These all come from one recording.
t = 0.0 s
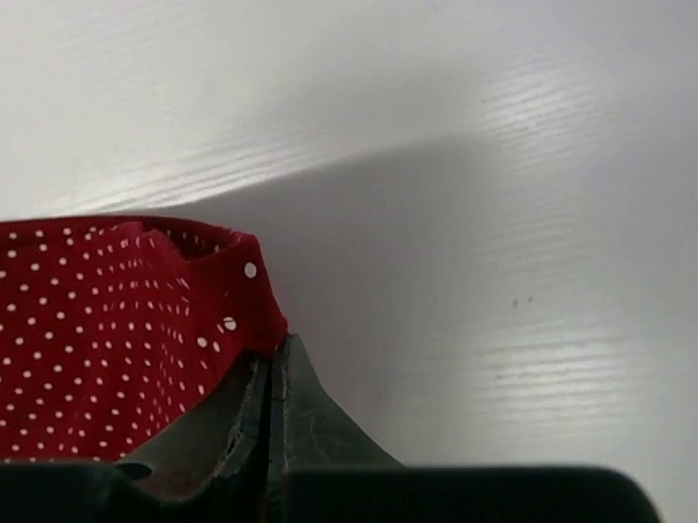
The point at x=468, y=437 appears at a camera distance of twelve inches.
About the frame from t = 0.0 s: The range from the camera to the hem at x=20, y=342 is twelve inches.
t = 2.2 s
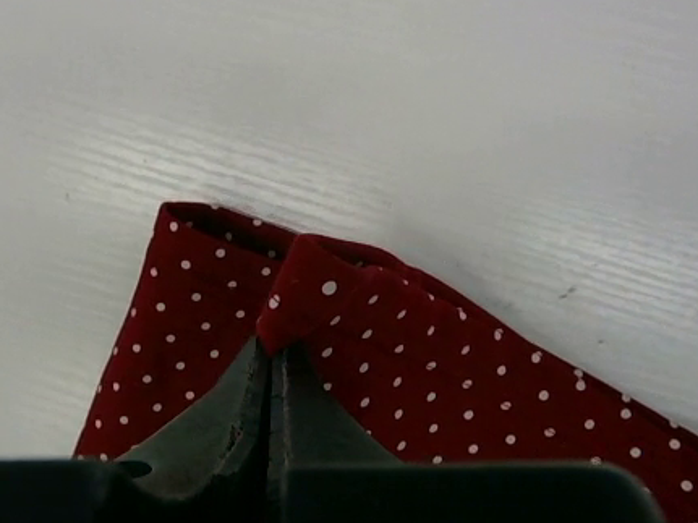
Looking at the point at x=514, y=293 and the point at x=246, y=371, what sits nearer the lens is the point at x=246, y=371.
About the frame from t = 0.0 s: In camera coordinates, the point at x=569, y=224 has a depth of eleven inches.
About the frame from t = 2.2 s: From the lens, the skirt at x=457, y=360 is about eight inches away.
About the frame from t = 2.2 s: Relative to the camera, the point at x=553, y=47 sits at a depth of eight inches.
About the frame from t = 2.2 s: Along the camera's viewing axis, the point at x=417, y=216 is nine inches out.
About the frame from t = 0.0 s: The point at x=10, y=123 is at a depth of twelve inches.
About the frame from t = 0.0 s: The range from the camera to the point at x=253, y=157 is eleven inches.
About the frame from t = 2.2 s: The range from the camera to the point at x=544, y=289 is eight inches.
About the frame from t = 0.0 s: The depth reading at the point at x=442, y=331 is eleven inches.
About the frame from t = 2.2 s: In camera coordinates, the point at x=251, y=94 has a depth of nine inches.
